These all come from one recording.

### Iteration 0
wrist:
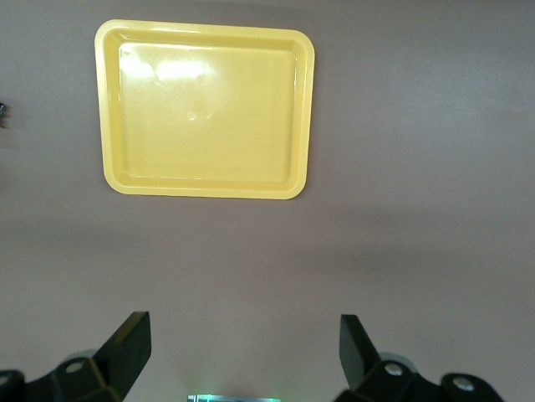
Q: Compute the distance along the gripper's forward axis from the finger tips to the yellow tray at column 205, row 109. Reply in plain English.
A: Around 40.0 centimetres to go.

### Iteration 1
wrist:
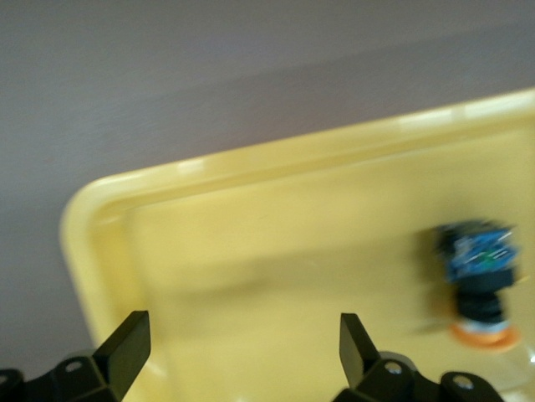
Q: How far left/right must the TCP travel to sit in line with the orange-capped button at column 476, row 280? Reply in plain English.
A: Roughly 13.9 centimetres right for the orange-capped button at column 476, row 280.
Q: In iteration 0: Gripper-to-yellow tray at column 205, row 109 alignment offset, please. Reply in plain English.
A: 9.3 centimetres left and 17.0 centimetres up.
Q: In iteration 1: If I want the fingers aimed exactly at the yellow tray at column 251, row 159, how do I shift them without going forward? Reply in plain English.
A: Adjust 0.1 centimetres right and 8.1 centimetres up.
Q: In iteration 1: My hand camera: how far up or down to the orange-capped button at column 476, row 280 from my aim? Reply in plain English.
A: Around 0.7 centimetres up, I think.
